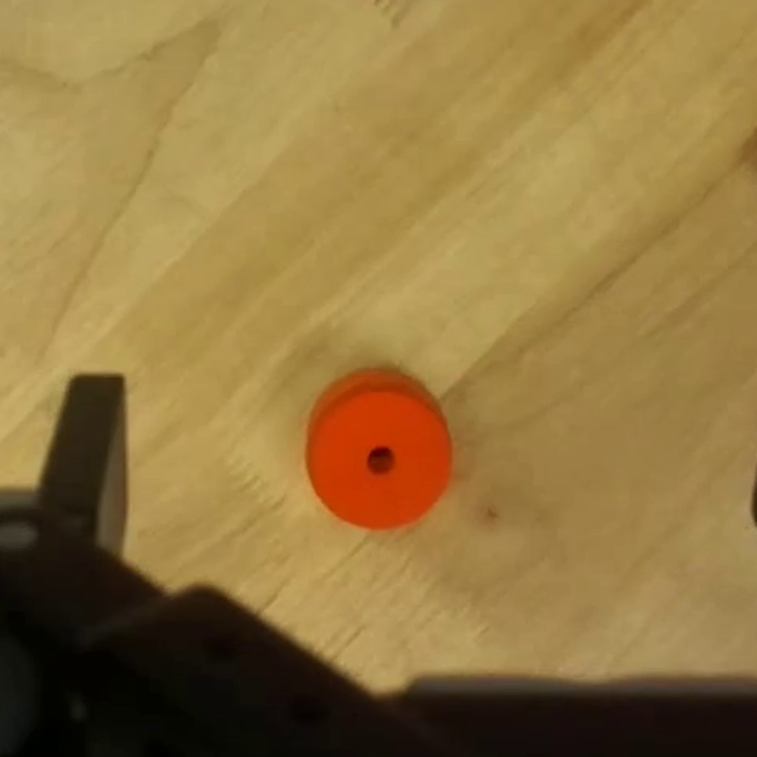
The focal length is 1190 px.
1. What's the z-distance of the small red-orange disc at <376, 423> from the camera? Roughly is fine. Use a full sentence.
The camera is separated from the small red-orange disc at <376, 423> by 30 cm.
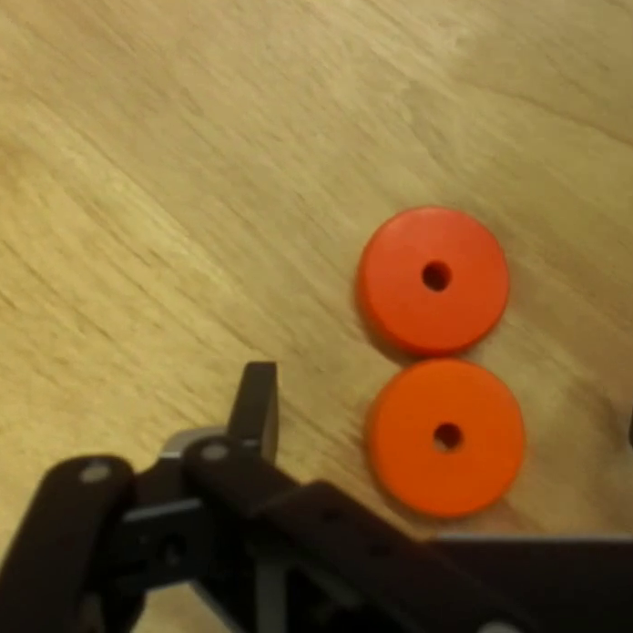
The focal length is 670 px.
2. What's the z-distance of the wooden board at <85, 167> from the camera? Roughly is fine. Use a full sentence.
The camera is separated from the wooden board at <85, 167> by 17 cm.
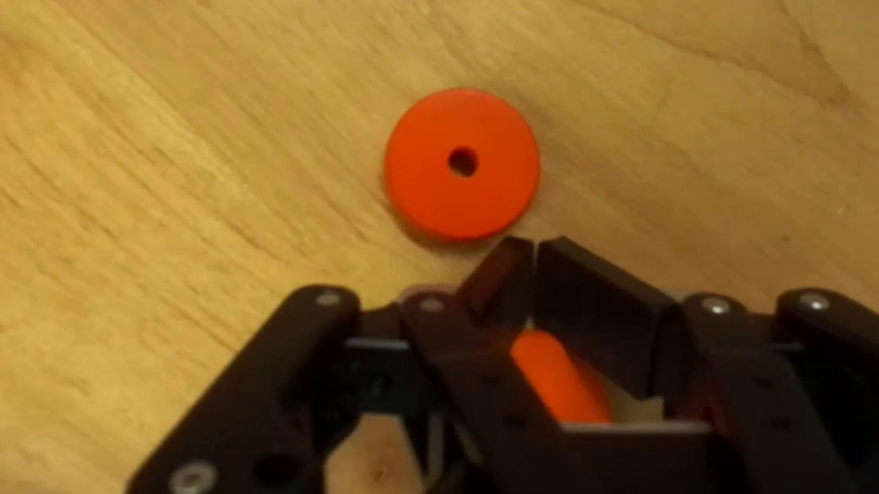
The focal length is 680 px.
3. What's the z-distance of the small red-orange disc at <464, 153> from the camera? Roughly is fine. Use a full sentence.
The camera is separated from the small red-orange disc at <464, 153> by 16 cm.
